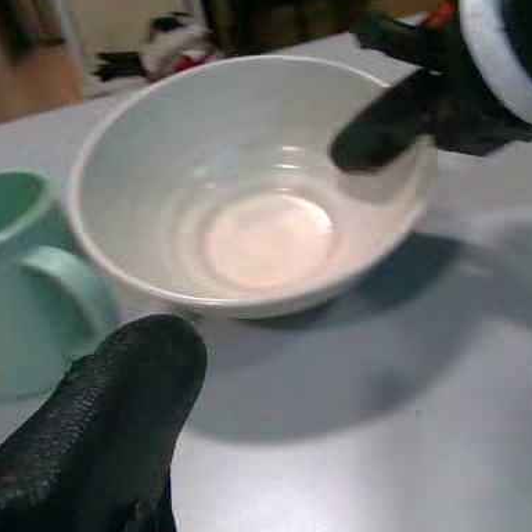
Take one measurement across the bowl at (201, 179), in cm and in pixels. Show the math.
Physical size ≈ 16.7 cm
Edges: (73, 166), (424, 203)
Size in pixels = √((424 − 73)² + (203 − 166)²) = 353 px
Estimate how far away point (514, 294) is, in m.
0.281
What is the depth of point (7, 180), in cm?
25.4
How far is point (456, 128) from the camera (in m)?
0.244
